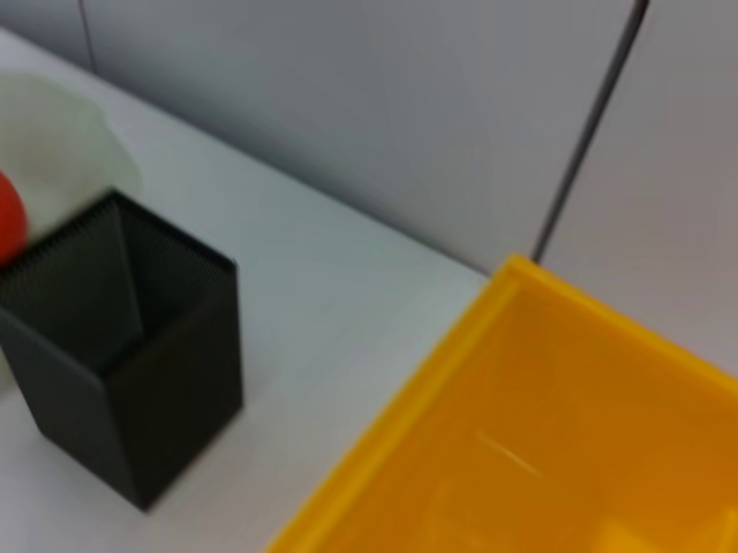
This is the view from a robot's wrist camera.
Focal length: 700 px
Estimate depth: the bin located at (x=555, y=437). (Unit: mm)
352
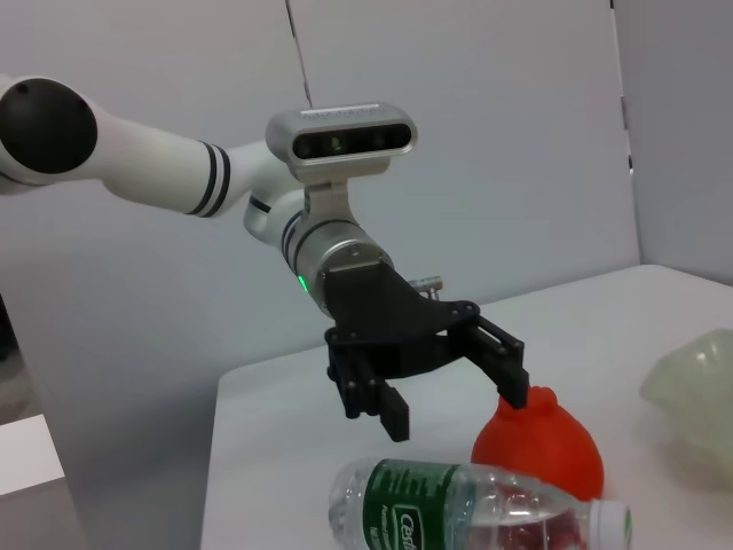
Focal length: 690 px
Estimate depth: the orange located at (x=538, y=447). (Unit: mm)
441
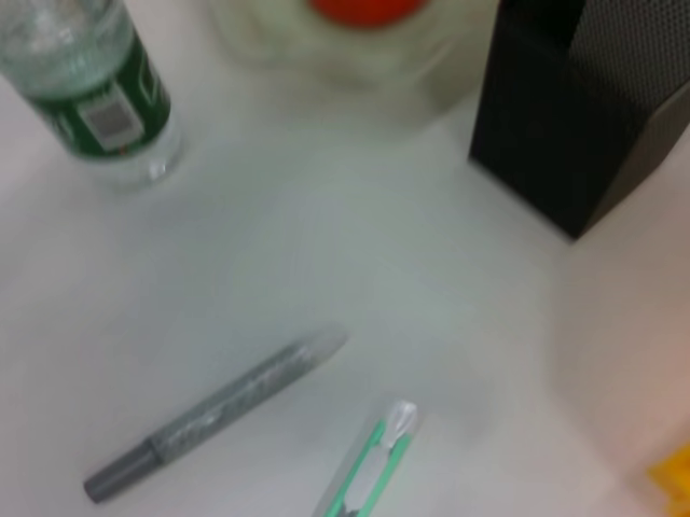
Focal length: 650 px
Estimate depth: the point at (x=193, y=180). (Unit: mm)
342
